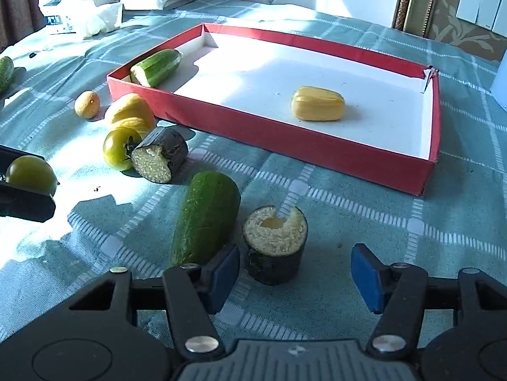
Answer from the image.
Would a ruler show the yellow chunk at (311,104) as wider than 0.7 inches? yes
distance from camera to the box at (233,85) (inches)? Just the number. 13.0
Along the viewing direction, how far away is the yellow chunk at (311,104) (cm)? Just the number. 28.0
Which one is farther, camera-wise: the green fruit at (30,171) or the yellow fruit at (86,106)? yellow fruit
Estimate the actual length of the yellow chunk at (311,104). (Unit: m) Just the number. 0.049
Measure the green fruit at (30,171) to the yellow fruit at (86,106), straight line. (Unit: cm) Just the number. 15.8
